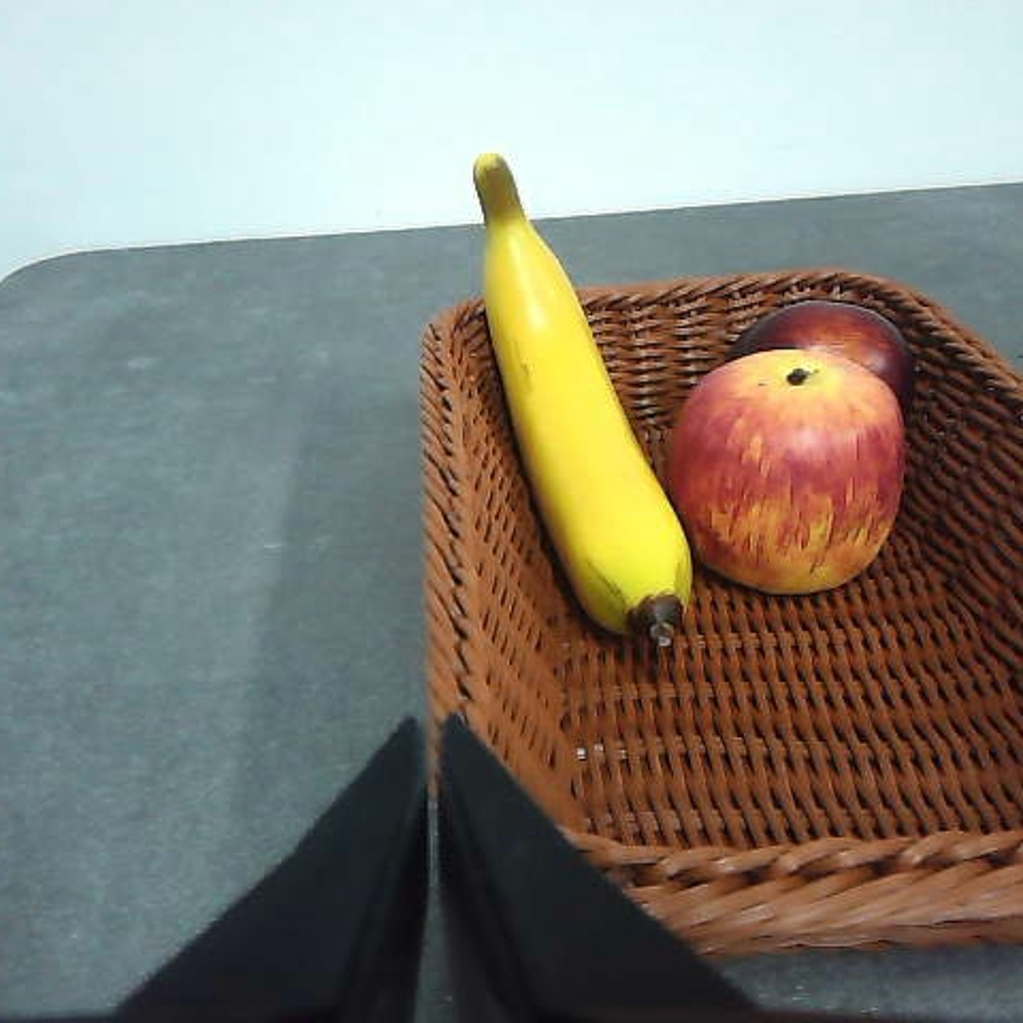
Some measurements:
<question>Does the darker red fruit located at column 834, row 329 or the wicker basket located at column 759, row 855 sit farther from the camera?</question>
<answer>darker red fruit</answer>
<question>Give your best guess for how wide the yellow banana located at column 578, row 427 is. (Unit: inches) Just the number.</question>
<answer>1.4</answer>
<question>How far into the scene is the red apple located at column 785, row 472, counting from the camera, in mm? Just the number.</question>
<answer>277</answer>
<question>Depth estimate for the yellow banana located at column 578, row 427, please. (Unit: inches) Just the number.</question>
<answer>12.5</answer>
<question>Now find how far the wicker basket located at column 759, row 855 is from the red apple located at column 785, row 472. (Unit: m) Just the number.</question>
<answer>0.133</answer>
